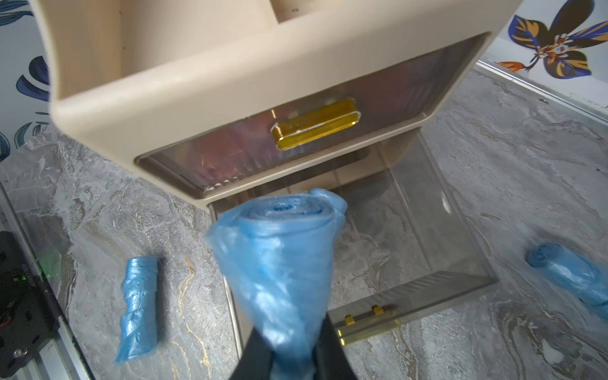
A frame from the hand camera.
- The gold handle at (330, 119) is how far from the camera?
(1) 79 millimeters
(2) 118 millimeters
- (2)
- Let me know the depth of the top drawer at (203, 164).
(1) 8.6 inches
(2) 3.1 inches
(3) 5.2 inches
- (3)
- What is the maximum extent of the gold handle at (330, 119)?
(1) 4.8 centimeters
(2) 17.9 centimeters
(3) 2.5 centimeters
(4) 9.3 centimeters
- (1)
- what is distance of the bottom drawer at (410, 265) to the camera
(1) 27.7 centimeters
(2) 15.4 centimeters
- (1)
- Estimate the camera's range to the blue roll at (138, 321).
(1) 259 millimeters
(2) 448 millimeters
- (1)
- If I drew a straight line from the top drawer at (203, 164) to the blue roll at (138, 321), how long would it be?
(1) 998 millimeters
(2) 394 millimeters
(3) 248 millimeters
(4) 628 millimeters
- (3)
